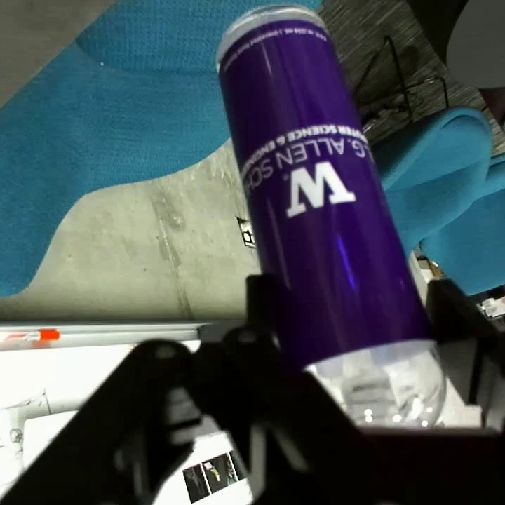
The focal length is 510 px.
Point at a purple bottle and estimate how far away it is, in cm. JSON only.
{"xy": [353, 330], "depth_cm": 13.9}
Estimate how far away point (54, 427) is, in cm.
93.1
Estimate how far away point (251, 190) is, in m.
0.172
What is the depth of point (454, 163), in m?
2.069
